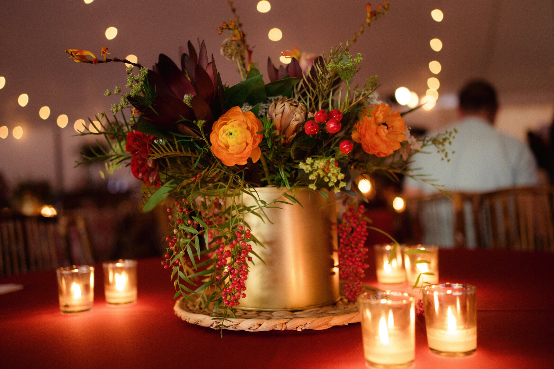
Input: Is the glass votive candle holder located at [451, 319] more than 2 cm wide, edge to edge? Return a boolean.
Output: true
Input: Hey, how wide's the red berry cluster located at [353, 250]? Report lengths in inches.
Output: roughly 1.5 in
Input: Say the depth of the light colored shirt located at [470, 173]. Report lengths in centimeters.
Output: roughly 278.0 cm
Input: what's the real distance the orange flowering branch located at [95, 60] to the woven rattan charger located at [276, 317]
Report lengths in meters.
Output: roughly 0.374 m
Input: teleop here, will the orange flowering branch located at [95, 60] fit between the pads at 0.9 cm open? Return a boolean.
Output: false
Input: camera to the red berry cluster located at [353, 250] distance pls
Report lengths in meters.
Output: roughly 0.887 m
